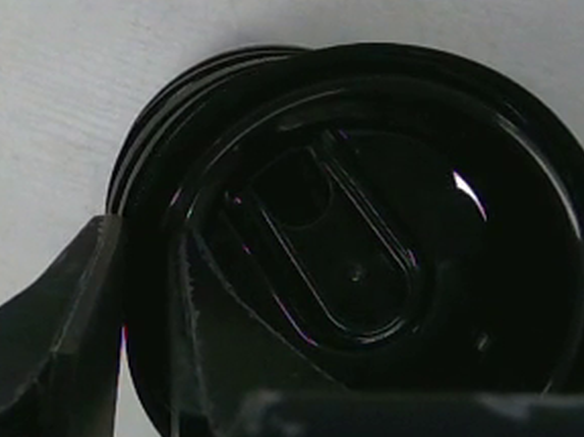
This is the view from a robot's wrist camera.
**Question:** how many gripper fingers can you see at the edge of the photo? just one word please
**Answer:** two

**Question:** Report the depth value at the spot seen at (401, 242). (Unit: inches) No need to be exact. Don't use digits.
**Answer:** seven inches

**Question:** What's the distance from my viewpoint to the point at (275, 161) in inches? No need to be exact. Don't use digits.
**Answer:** six inches

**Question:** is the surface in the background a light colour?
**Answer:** yes, it's pale grey

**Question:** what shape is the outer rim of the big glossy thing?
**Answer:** it's round, like a circle.

